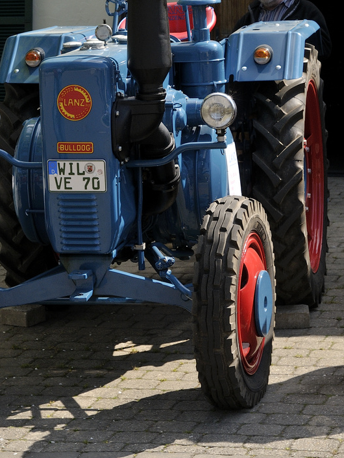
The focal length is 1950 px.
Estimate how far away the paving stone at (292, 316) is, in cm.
929.7
